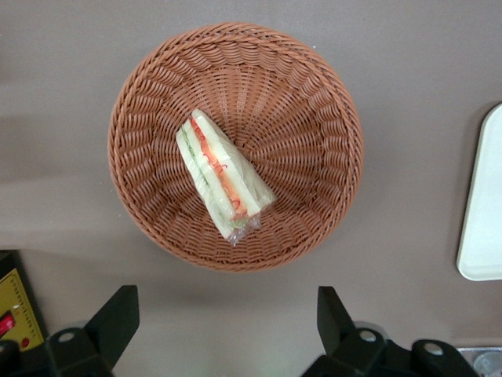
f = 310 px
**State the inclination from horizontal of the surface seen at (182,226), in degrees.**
59

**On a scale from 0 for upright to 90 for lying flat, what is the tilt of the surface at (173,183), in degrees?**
84

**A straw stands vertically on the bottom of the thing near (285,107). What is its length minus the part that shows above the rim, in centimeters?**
4.5

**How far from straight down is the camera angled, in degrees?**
21

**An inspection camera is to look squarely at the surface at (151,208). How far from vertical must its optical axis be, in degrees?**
62

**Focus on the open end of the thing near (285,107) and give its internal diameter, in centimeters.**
27.3

